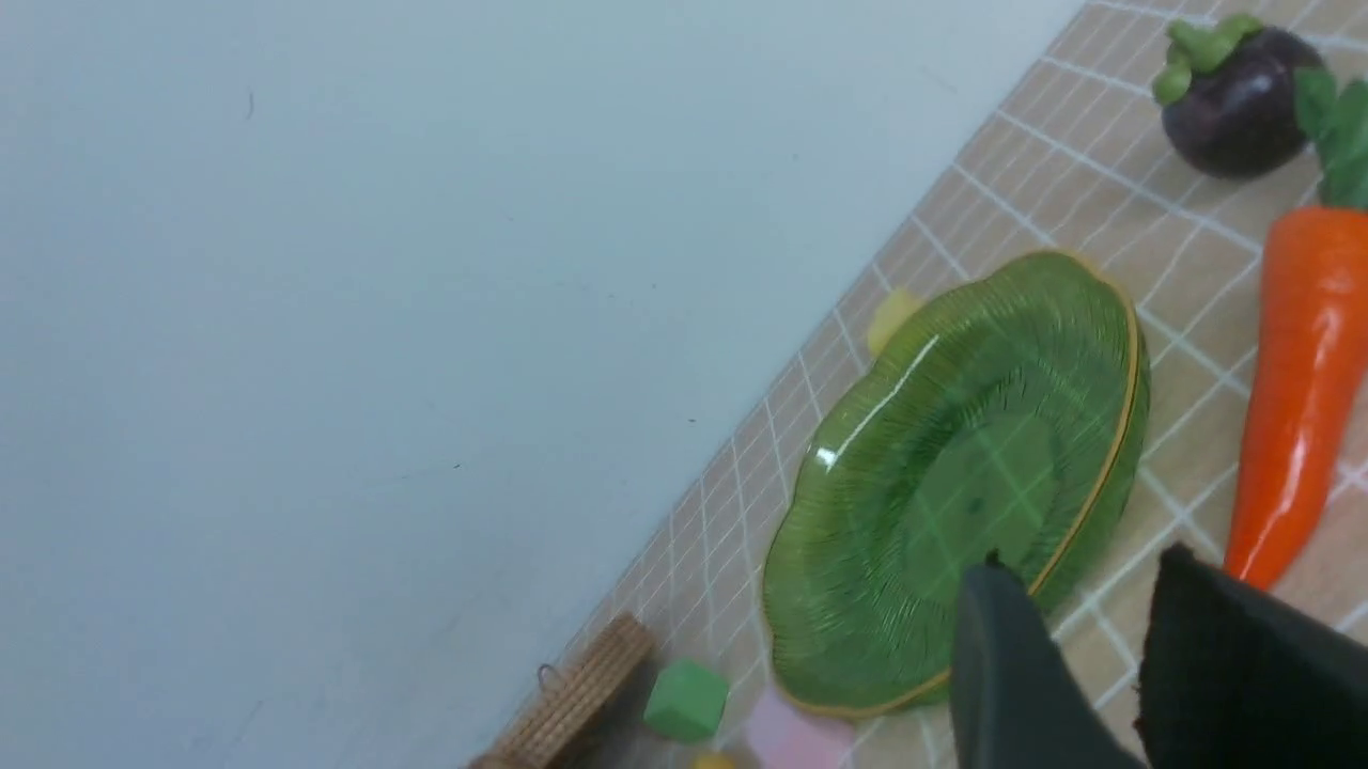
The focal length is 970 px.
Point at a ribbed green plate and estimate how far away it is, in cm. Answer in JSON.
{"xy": [962, 428], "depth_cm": 52.5}
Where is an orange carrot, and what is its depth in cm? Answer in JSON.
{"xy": [1299, 352], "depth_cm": 31.7}
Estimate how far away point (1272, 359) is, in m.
0.325
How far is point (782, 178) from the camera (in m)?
0.757
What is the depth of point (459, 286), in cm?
78.2
